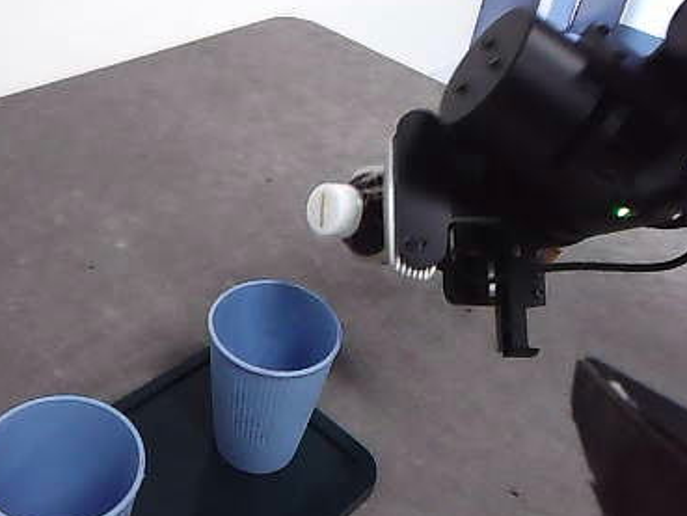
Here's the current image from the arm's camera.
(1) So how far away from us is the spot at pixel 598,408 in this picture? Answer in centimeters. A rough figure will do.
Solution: 12
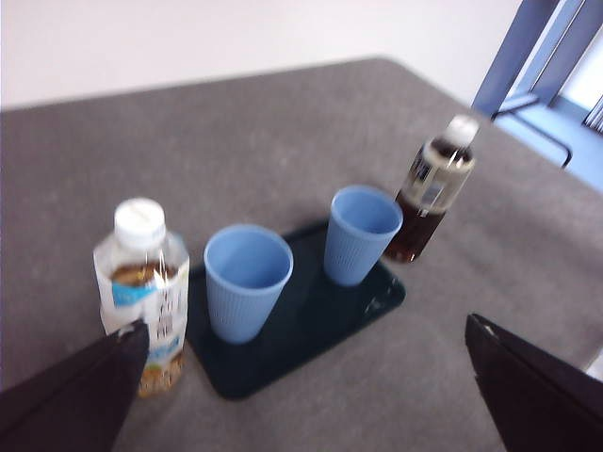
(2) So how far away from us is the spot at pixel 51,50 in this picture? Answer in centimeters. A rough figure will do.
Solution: 65
